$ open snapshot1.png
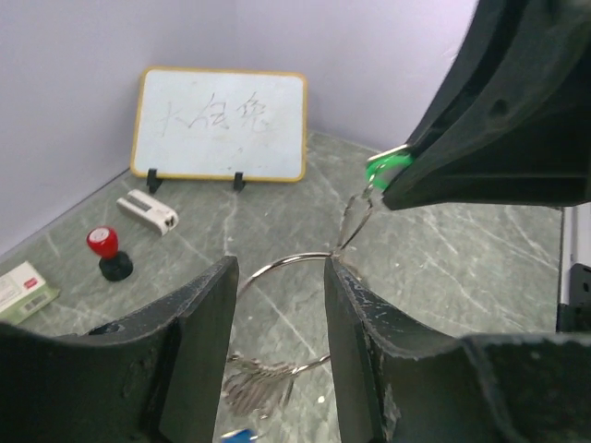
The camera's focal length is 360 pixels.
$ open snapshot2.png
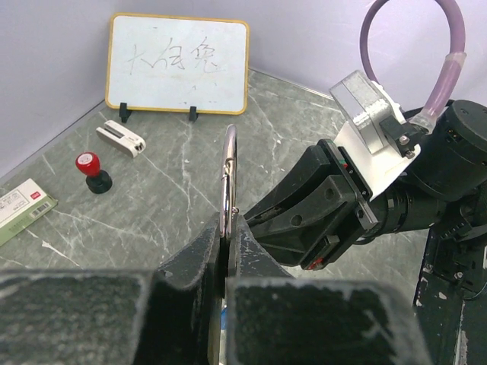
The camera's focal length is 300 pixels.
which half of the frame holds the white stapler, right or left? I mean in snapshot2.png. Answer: left
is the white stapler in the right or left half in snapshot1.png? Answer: left
